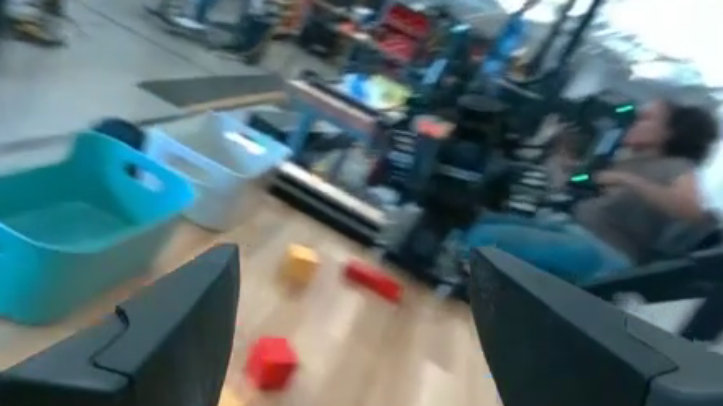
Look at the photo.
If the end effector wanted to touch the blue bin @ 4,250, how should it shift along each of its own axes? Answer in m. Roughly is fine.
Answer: 0.22 metres to the left, then 0.11 metres down, then 0.21 metres forward
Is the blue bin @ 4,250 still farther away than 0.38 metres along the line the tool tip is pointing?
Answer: no
